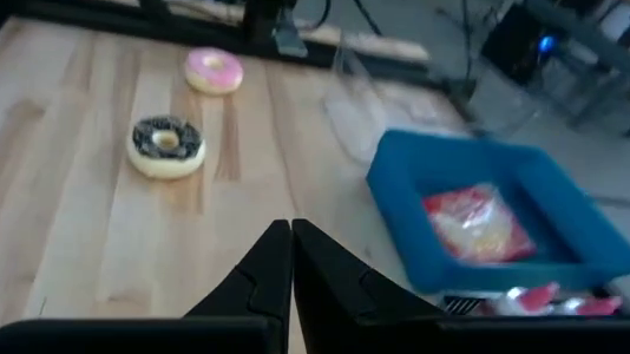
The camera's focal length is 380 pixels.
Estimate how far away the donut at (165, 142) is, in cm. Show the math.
Real size ≈ 7.7 cm
Edges: (128, 147), (204, 147)
Size in the image = 204 - 128 = 76 px
Depth = focal length * real size / size in the image = 380 * 7.7 / 76 = 38.5 cm
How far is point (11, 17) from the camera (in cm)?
53.4
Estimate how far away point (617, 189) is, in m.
2.309
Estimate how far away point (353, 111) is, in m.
0.592
